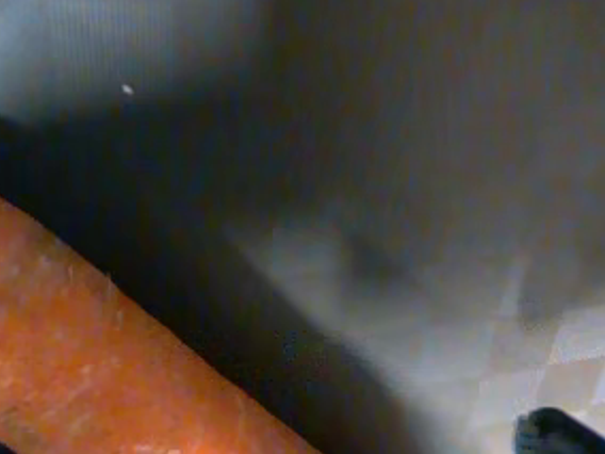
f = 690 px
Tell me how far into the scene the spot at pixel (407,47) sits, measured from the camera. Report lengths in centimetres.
Approx. 8.3 centimetres.
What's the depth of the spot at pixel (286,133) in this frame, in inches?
Approx. 3.3 inches.
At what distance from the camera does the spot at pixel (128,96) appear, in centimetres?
Approx. 7.7 centimetres.
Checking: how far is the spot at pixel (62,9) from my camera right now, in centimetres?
Approx. 7.0 centimetres.
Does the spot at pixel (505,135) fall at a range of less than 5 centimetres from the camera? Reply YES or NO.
NO.
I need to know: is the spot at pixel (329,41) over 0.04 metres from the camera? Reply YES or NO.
YES.
